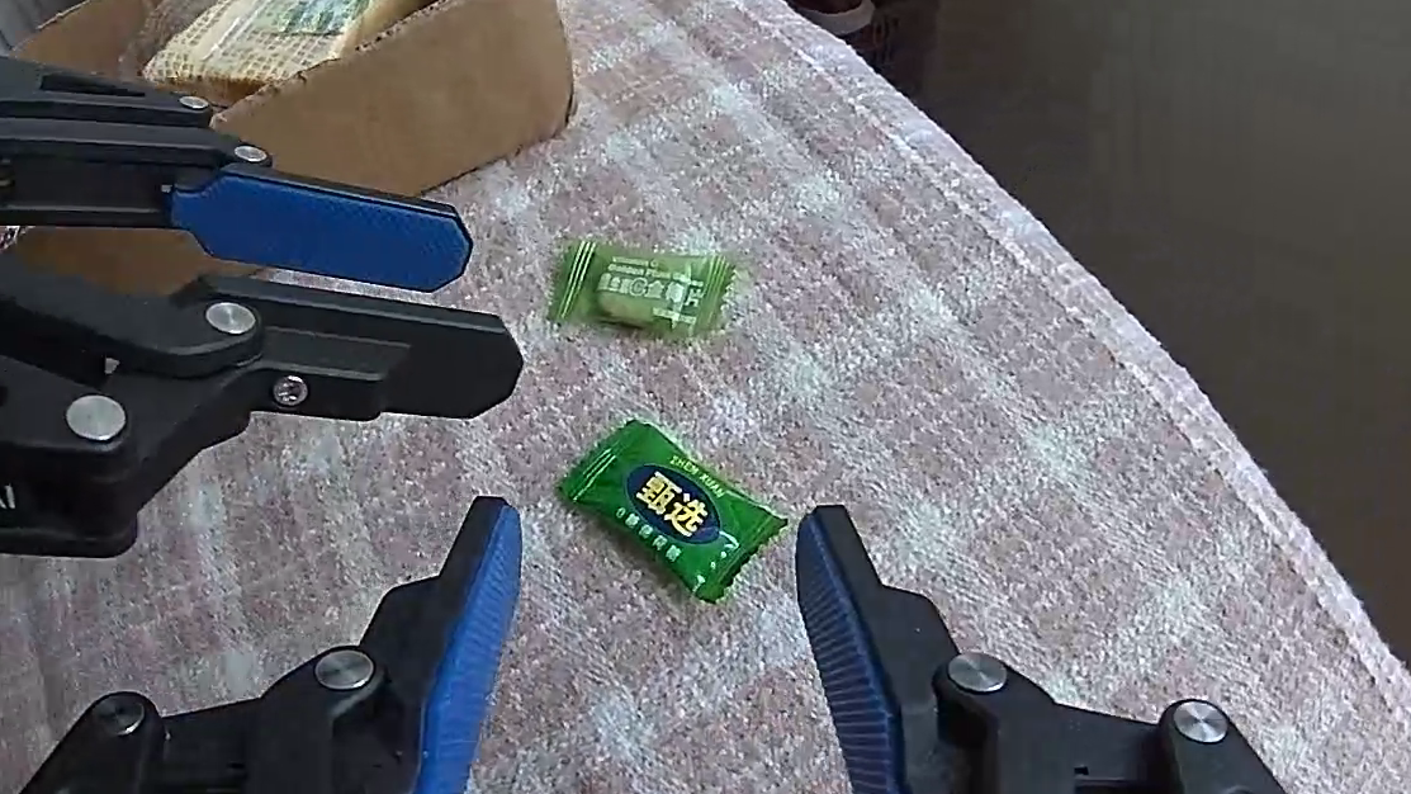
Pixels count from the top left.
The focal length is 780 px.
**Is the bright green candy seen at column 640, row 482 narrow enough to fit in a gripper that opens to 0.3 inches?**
No.

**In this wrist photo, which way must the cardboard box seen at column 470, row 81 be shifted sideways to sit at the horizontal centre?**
Right.

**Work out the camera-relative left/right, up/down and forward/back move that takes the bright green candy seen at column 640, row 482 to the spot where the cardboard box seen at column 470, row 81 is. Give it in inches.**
Left: 1.9 inches, up: 4.1 inches, forward: 1.7 inches.

